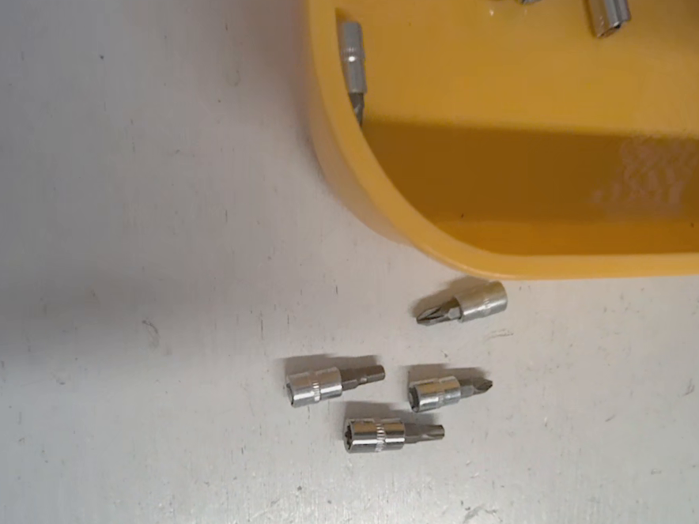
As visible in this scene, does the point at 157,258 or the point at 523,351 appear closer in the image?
the point at 157,258

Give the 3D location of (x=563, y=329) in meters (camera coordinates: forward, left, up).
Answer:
(0.224, -0.088, -0.027)

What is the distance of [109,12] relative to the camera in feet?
0.530

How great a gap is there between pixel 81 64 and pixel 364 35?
88 millimetres

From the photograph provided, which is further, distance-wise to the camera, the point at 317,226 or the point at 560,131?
the point at 560,131

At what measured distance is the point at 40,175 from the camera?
0.508 ft

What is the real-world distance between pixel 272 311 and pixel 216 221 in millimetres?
34

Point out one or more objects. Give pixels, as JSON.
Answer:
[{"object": "yellow box", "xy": [526, 219]}]

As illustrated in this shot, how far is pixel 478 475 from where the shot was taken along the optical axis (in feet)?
0.690

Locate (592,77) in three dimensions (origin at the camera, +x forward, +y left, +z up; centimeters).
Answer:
(21.7, -9.1, 6.3)

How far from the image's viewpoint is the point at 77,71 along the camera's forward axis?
6.24 inches

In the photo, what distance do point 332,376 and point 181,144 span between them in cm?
8.6

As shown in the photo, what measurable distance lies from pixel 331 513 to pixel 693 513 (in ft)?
0.598

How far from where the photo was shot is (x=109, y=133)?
0.529 ft

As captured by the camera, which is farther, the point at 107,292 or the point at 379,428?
the point at 379,428

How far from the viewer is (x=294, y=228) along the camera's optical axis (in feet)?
0.597

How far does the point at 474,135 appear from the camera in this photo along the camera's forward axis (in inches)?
7.90

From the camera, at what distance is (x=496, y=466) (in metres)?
0.213
